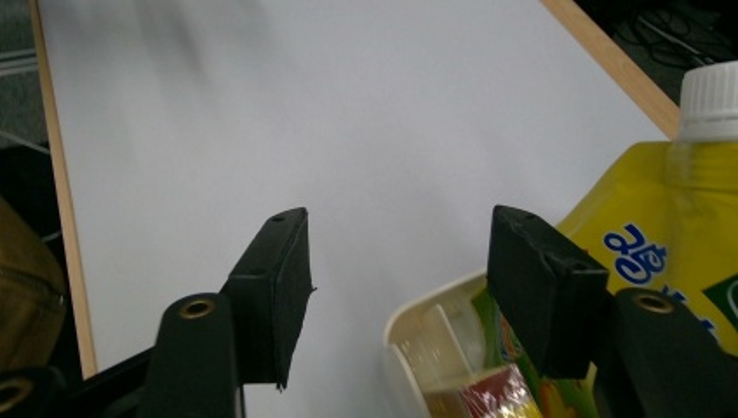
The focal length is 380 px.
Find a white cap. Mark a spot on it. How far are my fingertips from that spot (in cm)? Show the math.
Where the fingertips would meet: pixel (398, 231), depth ~ 11.2 cm
White cap: pixel (709, 124), depth ~ 10.5 cm
Ahead = object depth - fingertip depth = 10.5 - 11.2 = -0.7 cm
Right of the fingertips ~ 8.7 cm
Down from the fingertips ~ -3.0 cm
Distance = sqrt(ahead**2 + right**2 + down**2) = sqrt((-0.7)**2 + 8.7**2 + (-3.0)**2) = 9.2 cm
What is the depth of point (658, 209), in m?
0.13
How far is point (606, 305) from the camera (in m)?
0.07
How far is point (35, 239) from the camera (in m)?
0.32
